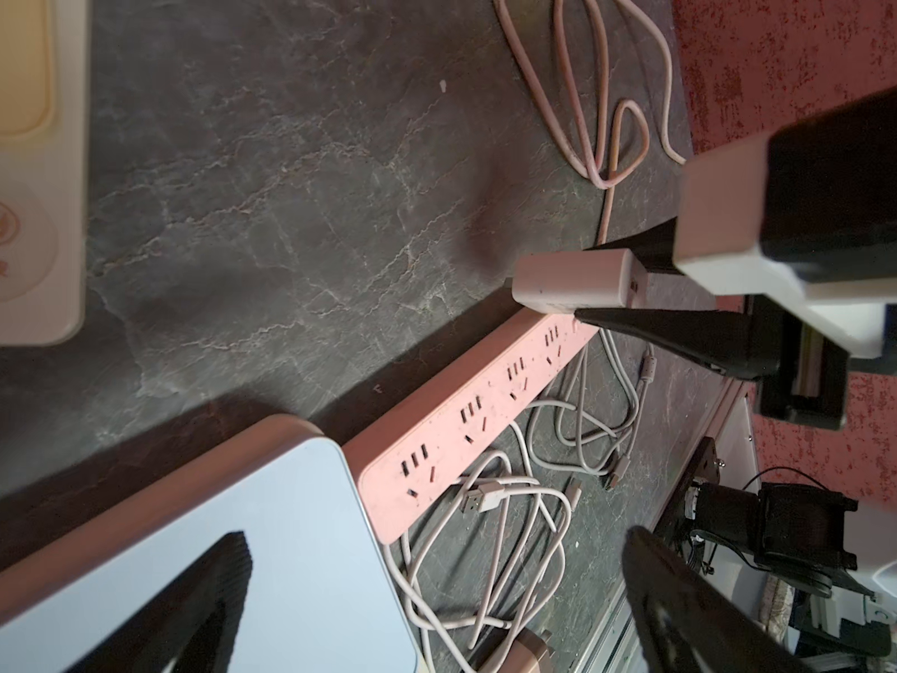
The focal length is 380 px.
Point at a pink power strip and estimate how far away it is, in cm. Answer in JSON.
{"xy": [418, 447], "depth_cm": 18.7}
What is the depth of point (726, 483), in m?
0.575
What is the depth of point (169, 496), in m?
0.127
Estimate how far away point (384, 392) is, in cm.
20.8
